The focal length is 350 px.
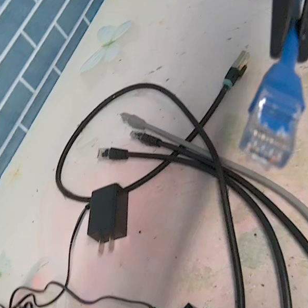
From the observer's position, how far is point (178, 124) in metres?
0.411

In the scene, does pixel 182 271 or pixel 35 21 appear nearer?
pixel 182 271

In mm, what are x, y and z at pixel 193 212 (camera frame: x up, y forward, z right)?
(-53, 339, 38)

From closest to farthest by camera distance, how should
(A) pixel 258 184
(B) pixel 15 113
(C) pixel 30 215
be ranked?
1. (A) pixel 258 184
2. (C) pixel 30 215
3. (B) pixel 15 113

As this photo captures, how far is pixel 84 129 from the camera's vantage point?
50.6 centimetres

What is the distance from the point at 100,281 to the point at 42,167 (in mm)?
216

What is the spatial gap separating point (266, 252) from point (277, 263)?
0.015 metres

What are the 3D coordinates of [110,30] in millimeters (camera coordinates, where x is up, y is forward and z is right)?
(205, 623, -80)

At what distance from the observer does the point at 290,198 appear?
29.1 centimetres

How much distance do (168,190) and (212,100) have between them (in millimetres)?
112

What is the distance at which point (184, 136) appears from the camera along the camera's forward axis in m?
0.395

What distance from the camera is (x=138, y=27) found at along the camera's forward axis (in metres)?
0.577

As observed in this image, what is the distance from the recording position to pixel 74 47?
0.694 m

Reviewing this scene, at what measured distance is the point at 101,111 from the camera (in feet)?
1.664

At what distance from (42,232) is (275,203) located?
284 millimetres

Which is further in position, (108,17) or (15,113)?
(108,17)

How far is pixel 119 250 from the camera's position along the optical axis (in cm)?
36.3
